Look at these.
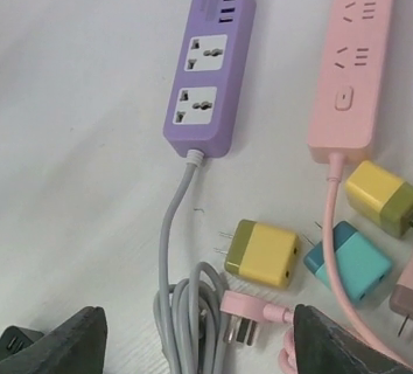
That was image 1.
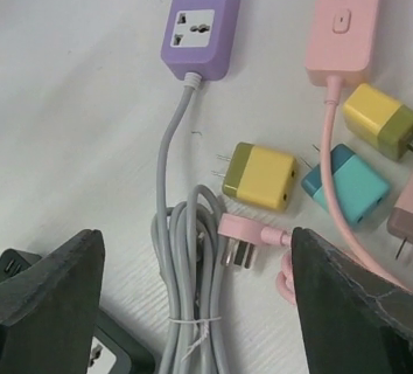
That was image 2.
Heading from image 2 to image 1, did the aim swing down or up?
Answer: up
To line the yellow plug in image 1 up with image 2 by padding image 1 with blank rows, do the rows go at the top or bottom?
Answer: bottom
